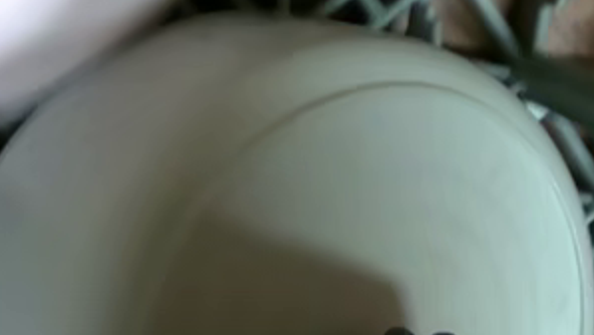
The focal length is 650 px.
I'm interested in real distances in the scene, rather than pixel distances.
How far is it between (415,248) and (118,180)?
0.045 meters

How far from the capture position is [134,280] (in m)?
0.094

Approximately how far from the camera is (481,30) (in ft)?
0.588

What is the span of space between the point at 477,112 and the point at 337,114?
0.025m

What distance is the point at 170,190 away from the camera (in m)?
0.095

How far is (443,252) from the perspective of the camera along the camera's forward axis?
0.102 m

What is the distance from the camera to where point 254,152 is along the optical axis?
95mm

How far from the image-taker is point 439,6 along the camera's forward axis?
174mm

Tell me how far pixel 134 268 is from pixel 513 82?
0.408 ft

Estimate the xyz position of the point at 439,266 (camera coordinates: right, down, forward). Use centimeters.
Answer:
(2.3, 1.6, 10.1)

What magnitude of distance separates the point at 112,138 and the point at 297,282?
36 mm

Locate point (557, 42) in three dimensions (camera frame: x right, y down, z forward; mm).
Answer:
(79, -38, 185)

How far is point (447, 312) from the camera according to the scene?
0.334 ft

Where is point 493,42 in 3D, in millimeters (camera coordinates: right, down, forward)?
(57, -36, 180)

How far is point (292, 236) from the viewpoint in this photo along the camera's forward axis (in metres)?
0.096

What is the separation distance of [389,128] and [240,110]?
0.074 ft

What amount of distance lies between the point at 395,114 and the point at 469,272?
0.028 meters

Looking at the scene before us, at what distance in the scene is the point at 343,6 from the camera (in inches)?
6.78
